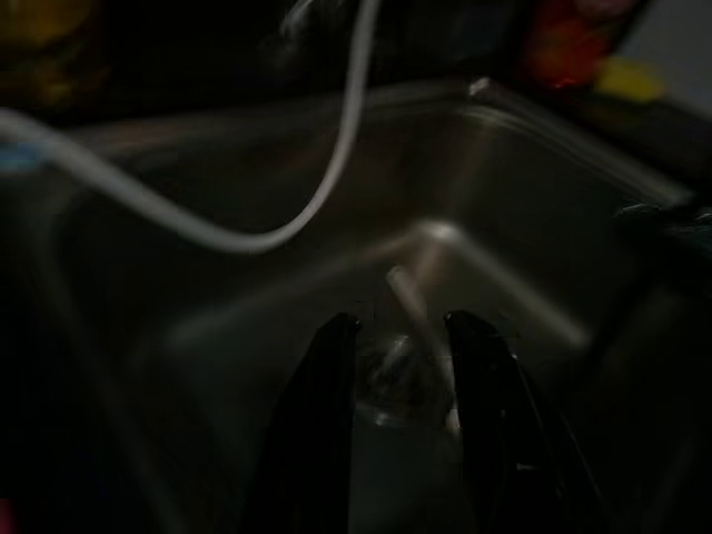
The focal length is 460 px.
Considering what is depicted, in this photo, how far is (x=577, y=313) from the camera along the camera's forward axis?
54.1 centimetres

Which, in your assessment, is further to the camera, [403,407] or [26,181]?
[403,407]

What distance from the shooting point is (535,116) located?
52.3 centimetres

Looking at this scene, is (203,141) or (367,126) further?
(367,126)

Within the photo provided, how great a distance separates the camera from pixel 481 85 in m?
0.550

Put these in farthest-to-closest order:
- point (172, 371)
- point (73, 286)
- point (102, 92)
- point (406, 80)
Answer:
1. point (406, 80)
2. point (172, 371)
3. point (102, 92)
4. point (73, 286)

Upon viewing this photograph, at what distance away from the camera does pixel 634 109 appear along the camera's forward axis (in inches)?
22.17

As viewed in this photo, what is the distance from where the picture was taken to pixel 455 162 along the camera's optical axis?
56.2 cm

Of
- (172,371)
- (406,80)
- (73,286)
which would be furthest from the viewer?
(406,80)

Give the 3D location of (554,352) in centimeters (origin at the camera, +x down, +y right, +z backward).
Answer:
(10.2, 22.6, -52.4)

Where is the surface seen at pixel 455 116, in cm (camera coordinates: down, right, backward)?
(-17.5, 11.2, -52.9)

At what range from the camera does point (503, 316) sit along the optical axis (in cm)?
55.1

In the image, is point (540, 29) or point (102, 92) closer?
point (102, 92)

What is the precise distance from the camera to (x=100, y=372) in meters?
0.207

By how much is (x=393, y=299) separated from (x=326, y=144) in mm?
199

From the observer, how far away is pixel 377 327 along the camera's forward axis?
1.626 ft

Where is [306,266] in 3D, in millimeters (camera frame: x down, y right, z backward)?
(2, -61, -503)

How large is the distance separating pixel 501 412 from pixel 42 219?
0.284 metres

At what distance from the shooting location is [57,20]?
281 mm

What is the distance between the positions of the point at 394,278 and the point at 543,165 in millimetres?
217

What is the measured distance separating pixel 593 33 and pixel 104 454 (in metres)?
0.605

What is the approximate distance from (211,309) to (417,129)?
29.4cm

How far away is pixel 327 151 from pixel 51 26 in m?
0.224
